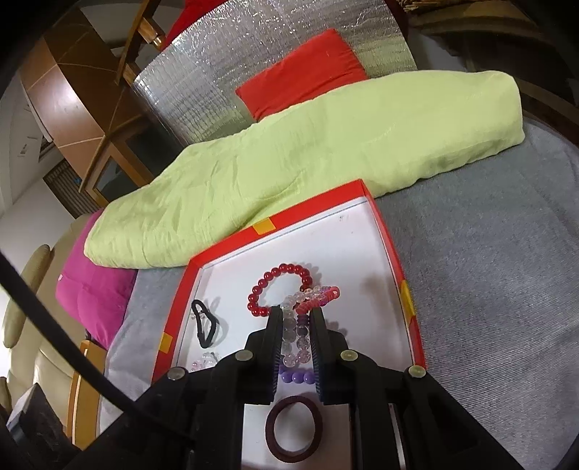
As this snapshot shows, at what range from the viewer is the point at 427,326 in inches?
5.00

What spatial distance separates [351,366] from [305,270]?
13.2cm

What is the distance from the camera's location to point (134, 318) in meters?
0.36

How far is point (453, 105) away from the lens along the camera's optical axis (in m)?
0.15

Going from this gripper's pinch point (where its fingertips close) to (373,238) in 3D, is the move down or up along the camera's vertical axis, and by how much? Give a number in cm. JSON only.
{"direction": "up", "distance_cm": 5.1}

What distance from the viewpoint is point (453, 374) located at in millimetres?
97

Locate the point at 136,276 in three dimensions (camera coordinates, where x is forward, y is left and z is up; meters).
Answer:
(0.460, 0.398, -0.054)

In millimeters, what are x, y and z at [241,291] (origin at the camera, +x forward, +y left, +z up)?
(239, 57, -40)

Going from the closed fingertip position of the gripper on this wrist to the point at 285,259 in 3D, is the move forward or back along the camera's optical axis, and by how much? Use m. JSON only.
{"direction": "forward", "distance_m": 0.105}

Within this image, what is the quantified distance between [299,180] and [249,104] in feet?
1.96

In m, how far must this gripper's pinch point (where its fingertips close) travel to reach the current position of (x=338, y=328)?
0.05

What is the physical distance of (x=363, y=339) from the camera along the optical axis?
0.467ft

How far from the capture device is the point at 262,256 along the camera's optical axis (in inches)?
10.07

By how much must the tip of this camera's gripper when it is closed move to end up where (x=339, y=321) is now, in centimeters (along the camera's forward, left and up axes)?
(3.1, -3.4, -1.4)

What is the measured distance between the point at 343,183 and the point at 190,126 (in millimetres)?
832

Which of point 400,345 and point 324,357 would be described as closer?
point 324,357

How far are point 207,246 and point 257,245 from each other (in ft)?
0.27

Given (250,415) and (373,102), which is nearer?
(250,415)

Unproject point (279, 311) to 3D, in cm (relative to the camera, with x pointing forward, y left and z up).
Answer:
(11.6, 0.7, -3.0)

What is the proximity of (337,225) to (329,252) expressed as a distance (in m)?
0.03

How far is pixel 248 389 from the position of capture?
69 millimetres

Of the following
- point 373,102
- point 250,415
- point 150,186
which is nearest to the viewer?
point 250,415

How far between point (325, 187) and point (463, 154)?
168 millimetres

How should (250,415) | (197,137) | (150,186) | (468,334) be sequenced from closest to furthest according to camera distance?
(468,334) < (250,415) < (150,186) < (197,137)

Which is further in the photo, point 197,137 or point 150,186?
point 197,137

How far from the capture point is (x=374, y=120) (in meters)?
0.21

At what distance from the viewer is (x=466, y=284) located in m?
0.13
